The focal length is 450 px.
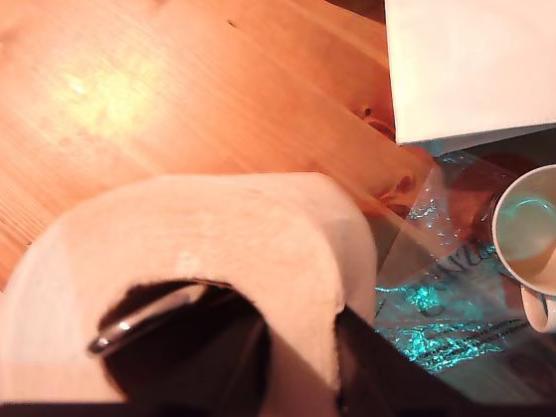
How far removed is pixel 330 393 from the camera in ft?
0.355

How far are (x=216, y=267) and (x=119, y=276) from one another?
0.026 m

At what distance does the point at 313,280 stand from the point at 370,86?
1.001 ft

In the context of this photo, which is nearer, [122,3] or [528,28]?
[528,28]

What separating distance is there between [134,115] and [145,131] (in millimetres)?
18

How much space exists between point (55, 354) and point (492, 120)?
0.917 feet

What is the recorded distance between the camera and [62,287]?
0.121 m

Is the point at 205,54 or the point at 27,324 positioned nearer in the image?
the point at 27,324

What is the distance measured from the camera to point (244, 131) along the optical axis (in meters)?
0.400

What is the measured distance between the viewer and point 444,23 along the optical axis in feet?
1.013

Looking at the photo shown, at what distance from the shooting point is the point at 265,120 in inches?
15.63

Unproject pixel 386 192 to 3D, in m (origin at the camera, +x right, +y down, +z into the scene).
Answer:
(0.091, -0.013, 0.375)

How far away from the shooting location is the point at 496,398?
1.141 ft

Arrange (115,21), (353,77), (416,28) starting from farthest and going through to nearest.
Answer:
(115,21) → (353,77) → (416,28)

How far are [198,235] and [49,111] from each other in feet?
1.248

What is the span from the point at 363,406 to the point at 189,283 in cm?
5.3

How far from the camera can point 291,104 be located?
394 millimetres

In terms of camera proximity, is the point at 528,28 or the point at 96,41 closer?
the point at 528,28

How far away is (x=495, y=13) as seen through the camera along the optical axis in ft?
0.961

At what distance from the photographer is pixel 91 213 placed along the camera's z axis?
12.2 cm

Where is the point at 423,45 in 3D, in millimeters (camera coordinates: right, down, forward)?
(101, -114, 315)

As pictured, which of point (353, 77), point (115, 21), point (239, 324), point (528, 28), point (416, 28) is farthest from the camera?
point (115, 21)

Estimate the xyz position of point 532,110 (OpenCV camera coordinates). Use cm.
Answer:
(16.0, -6.1, 28.2)
